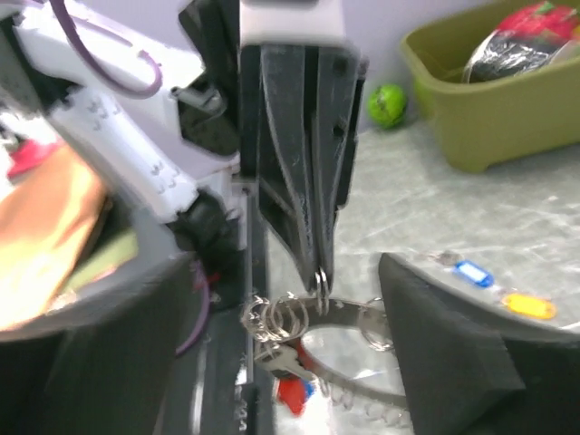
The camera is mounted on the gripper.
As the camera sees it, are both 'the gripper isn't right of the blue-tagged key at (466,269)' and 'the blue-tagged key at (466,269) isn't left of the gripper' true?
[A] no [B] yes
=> [B]
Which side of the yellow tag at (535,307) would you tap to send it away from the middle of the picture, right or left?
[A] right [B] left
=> [B]
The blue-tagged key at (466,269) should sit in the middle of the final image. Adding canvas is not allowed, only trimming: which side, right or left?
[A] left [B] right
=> [A]
